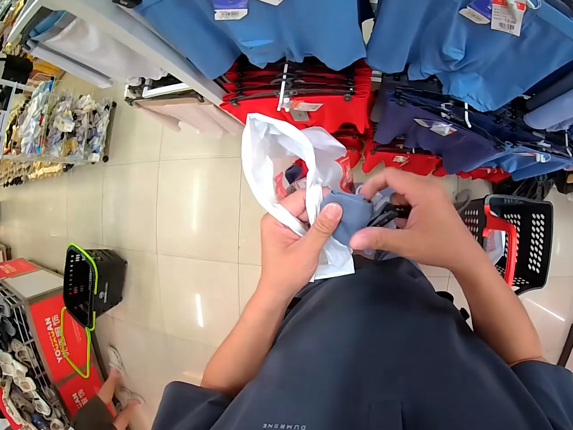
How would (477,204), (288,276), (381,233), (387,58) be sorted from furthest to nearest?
(477,204), (387,58), (288,276), (381,233)

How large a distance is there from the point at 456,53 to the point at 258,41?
0.325 m

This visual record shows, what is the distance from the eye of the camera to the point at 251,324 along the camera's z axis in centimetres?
29.9

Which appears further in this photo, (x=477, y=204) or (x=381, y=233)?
(x=477, y=204)

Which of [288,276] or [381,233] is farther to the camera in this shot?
[288,276]

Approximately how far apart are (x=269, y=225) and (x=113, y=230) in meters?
1.885

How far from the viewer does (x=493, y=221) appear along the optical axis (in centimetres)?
63.0

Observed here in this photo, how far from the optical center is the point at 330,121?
0.703 metres

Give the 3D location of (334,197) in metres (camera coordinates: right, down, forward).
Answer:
(0.047, -0.017, 0.262)

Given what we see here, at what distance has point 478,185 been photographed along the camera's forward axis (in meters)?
1.190

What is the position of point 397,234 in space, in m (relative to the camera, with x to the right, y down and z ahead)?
(0.104, 0.018, 0.238)

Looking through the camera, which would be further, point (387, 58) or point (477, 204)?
point (477, 204)

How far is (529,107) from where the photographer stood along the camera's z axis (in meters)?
0.369

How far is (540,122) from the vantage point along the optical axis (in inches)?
14.41

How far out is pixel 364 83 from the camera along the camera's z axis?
541 mm

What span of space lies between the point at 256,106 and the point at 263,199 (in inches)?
17.43

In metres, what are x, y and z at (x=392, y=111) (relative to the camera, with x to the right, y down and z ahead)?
(0.241, -0.245, 0.563)

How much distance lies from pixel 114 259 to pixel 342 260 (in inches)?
67.70

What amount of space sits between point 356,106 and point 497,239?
2.896 feet

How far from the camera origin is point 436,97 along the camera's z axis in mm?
501

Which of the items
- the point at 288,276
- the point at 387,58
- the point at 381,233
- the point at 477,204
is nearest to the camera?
the point at 381,233

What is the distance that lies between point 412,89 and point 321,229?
1.431 ft

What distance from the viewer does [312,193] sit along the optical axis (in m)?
0.273
